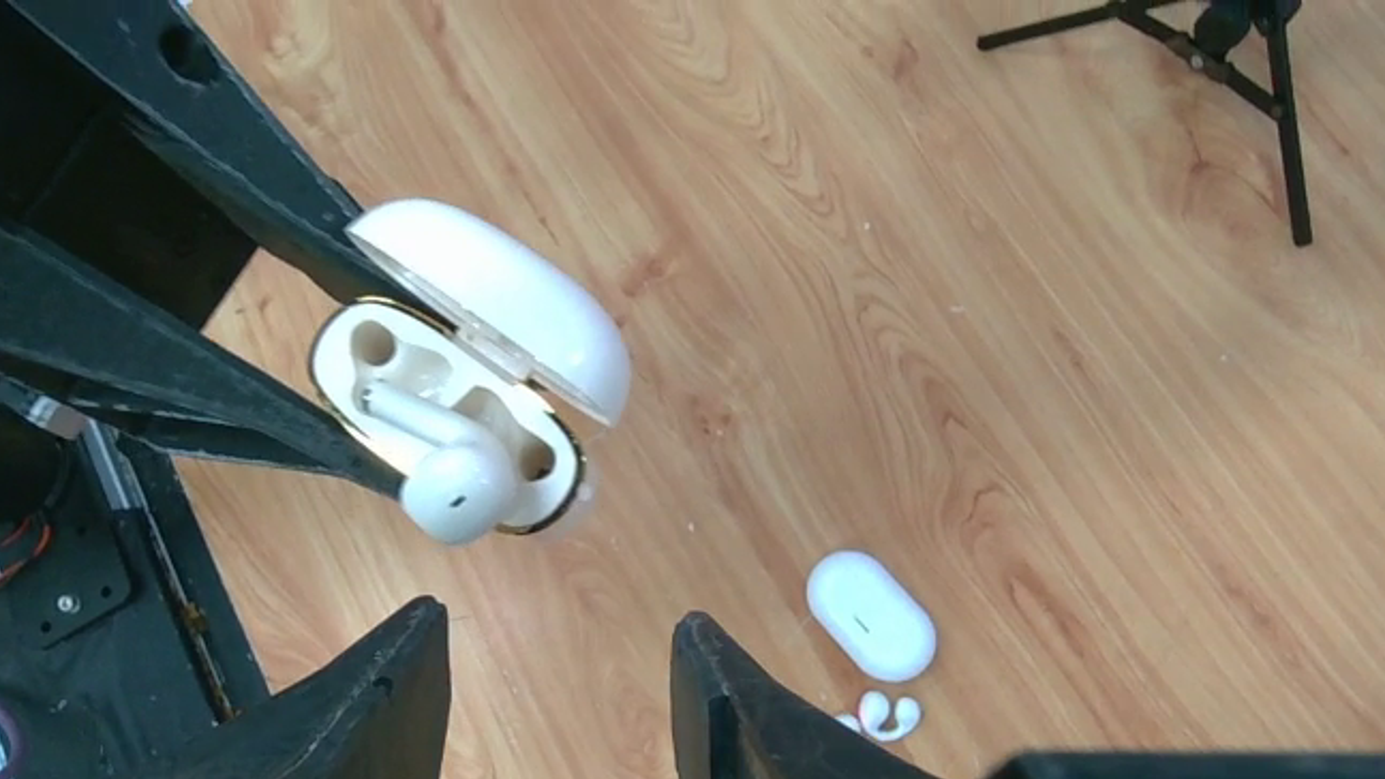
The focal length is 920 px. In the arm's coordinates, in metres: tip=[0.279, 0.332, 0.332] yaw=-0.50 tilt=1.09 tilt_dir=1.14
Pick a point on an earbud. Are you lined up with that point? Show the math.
Earbud: at (461, 482)
Spot straight below the gripper: (673, 679)
Error right in the picture ≈ -0.011 m
Error up in the picture ≈ 0.018 m
Picture right, in the arm's axes = (cos(yaw), sin(yaw)) = (cos(-0.50), sin(-0.50)) = (0.878, -0.479)
Picture up, in the arm's axes = (-sin(yaw), cos(yaw)) = (0.479, 0.878)
Move = error right · picture right + error up · picture up = -0.011 · (0.878, -0.479) + 0.018 · (0.479, 0.878) = (-0.001, 0.021) m
Goal = tip + move = (0.279, 0.332) + (-0.001, 0.021) = (0.278, 0.353) m
Length of the move = √((-0.001)² + 0.021²) = 0.021 m
Lined up (within 0.02 m)? 0.021 ≥ 0.02, so no
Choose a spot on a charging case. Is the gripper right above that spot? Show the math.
Charging case: at (531, 347)
Spot straight below the gripper: (673, 679)
Error right in the picture ≈ 0.001 m
Error up in the picture ≈ 0.036 m
Picture right, in the arm's axes = (cos(yaw), sin(yaw)) = (cos(-0.50), sin(-0.50)) = (0.878, -0.479)
Picture up, in the arm's axes = (-sin(yaw), cos(yaw)) = (0.479, 0.878)
Move = error right · picture right + error up · picture up = 0.001 · (0.878, -0.479) + 0.036 · (0.479, 0.878) = (0.018, 0.031) m
Goal = tip + move = (0.279, 0.332) + (0.018, 0.031) = (0.297, 0.363) m
Length of the move = √(0.018² + 0.031²) = 0.036 m
Lined up (within 0.02 m)? 0.036 ≥ 0.02, so no
